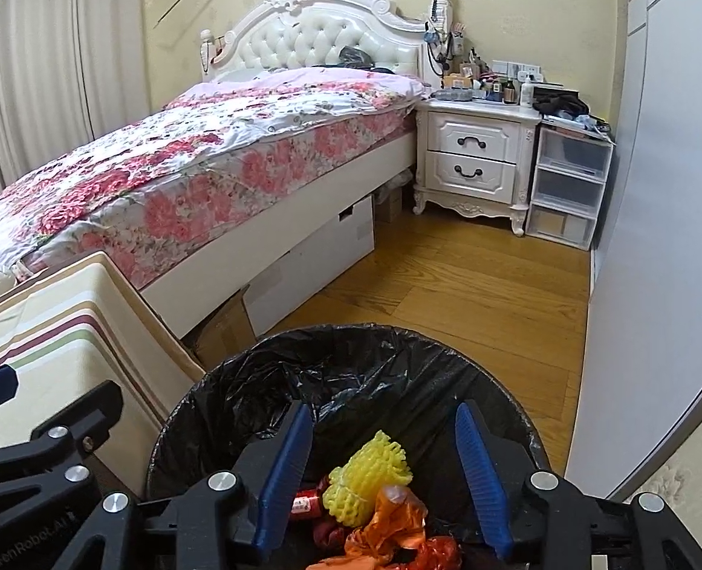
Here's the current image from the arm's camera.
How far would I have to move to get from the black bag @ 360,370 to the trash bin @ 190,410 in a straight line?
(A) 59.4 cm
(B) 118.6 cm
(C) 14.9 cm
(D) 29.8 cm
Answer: (C)
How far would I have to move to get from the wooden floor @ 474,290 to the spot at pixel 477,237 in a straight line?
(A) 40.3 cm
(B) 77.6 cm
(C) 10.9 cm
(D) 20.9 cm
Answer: (A)
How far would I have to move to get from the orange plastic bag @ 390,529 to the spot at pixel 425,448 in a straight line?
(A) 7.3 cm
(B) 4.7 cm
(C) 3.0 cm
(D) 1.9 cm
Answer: (A)
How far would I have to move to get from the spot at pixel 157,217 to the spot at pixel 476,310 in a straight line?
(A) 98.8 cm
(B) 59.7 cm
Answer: (A)
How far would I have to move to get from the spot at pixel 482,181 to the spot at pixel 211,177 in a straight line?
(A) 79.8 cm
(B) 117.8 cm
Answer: (B)
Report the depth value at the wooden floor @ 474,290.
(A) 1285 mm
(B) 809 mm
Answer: (A)
